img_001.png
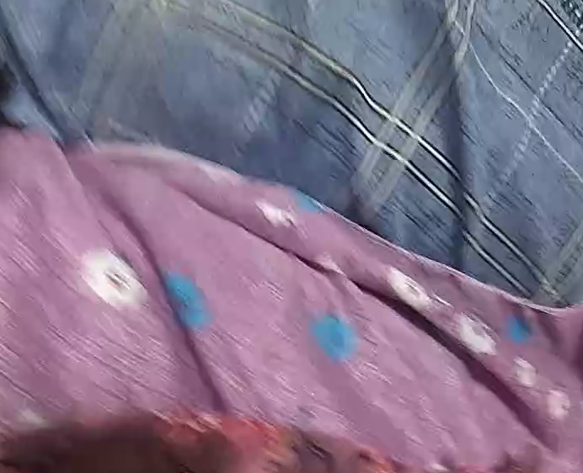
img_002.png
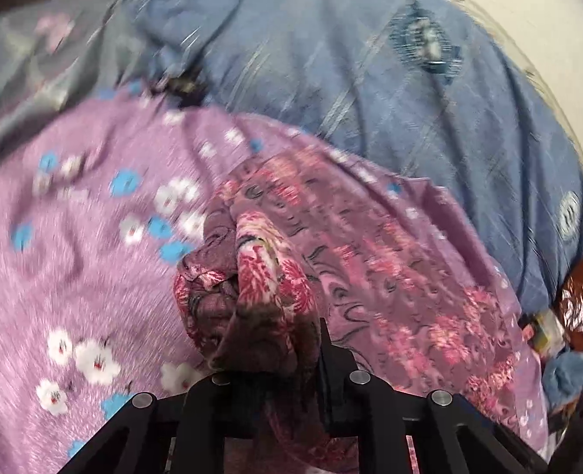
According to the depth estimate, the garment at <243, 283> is 2.7 inches from the camera.
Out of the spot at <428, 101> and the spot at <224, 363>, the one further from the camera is the spot at <428, 101>.
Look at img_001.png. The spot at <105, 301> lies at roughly 6.4 inches from the camera.
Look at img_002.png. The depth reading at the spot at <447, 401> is 2.2 inches.
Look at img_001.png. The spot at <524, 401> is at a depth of 8.9 inches.
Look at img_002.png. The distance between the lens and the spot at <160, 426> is 2.2 inches.
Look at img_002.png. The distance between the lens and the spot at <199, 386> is 2.6 inches.
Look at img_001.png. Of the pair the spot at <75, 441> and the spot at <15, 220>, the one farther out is the spot at <15, 220>.
